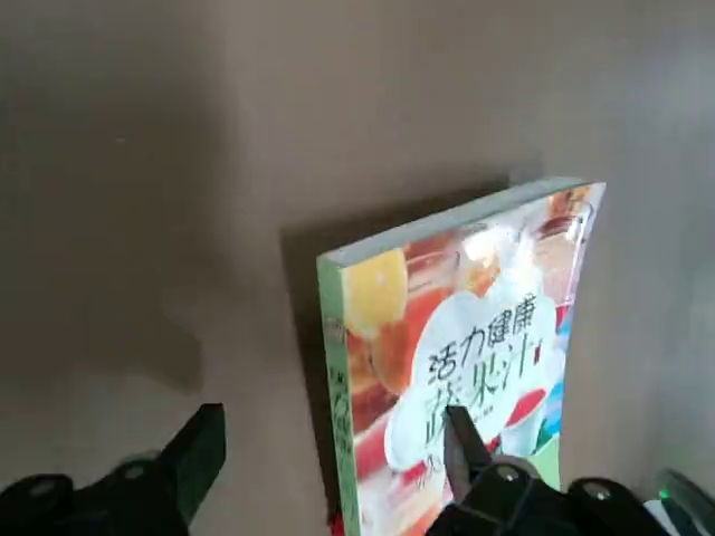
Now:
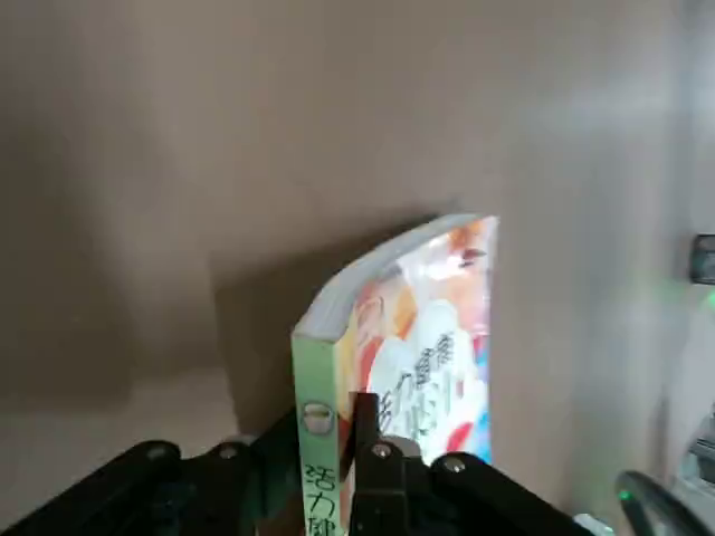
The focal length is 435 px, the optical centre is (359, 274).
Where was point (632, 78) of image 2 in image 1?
out of view
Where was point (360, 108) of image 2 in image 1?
[467, 51]
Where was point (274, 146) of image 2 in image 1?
[387, 82]
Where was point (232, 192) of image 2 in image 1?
[348, 123]
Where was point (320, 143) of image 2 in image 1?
[428, 83]
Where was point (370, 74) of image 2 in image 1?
[479, 17]
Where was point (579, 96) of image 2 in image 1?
[696, 52]
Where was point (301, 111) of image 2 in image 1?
[413, 49]
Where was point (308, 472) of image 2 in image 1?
moved
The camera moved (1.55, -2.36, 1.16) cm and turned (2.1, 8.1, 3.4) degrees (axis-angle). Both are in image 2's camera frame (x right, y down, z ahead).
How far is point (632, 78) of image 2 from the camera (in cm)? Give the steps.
In image 1: out of view, so can't triangulate
Depth by eye ≈ 43.1 cm
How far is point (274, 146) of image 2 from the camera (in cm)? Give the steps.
In image 1: (387, 82)
Lens distortion: small
Corrected for the turn = (387, 82) rotated by (-2.1, -8.1, -3.4) degrees = (315, 101)
Shift in y = 101 - 146 = -45 px
Pixels from centre = 101 - 274 = -173 px
Depth = (focal length × move down - pixels from centre × move ahead) / shift = (435 × (-2.36) - (-173) × 1.16) / (-45) = (-1026.6 - (-200.68)) / (-45) = -825.92 / (-45) = 18.4 cm
